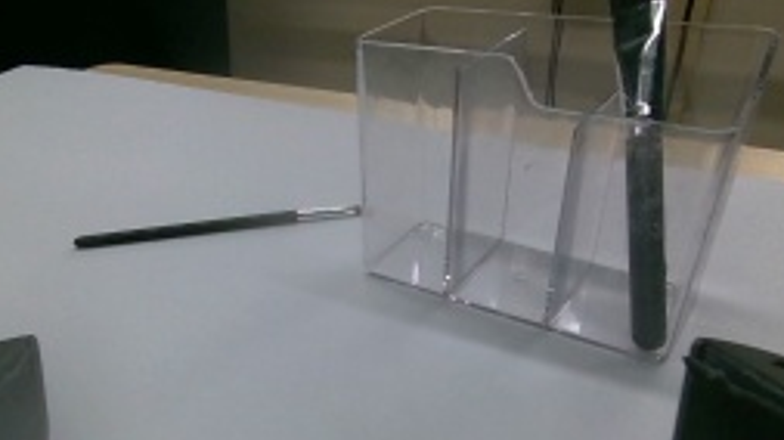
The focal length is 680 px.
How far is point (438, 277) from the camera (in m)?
0.276
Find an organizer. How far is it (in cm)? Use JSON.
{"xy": [497, 125], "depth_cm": 22.7}
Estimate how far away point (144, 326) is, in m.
0.281
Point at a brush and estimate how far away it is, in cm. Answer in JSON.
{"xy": [627, 1], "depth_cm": 23.3}
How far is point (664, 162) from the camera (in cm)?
20.0
